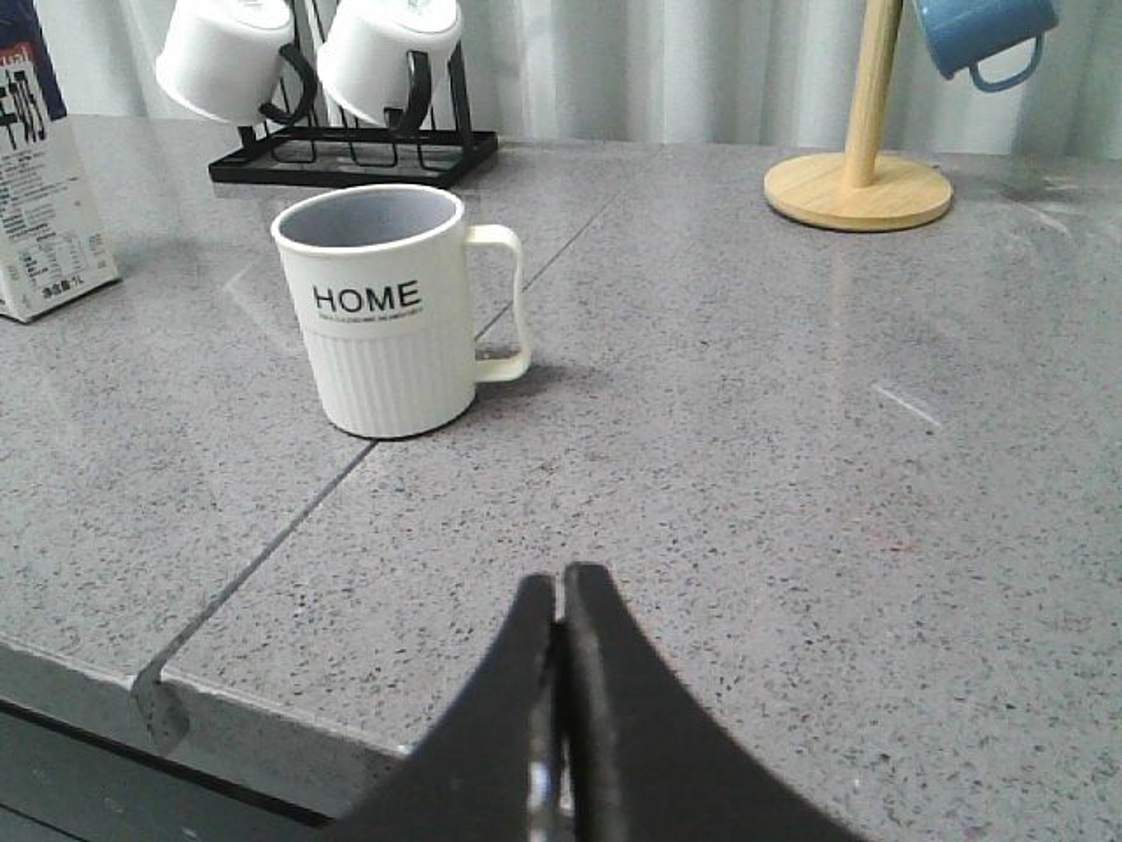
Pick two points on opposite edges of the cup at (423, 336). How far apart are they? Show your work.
Real size ≈ 11.3 cm
Edges: (380, 186), (448, 419)
Apparent size = sqrt((448 - 380)^2 + (419 - 186)^2) = 243 px
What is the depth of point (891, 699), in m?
0.256
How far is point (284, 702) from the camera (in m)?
0.270
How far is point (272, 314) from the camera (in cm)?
52.1
